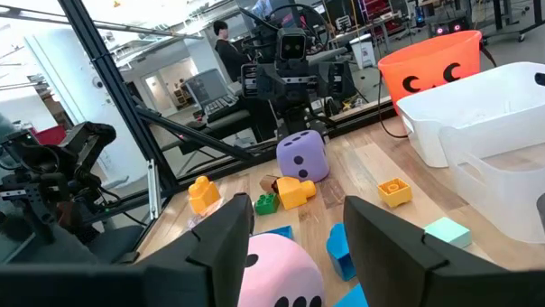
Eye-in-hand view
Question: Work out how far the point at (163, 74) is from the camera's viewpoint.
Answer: It's about 452.0 centimeters away.

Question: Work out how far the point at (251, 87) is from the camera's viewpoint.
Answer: It's about 51.4 centimeters away.

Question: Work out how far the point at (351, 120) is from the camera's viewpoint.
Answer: It's about 74.0 centimeters away.

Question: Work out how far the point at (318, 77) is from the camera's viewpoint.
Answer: It's about 51.7 centimeters away.

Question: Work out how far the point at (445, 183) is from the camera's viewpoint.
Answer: It's about 39.6 centimeters away.

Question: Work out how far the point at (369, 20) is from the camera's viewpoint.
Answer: It's about 395.7 centimeters away.

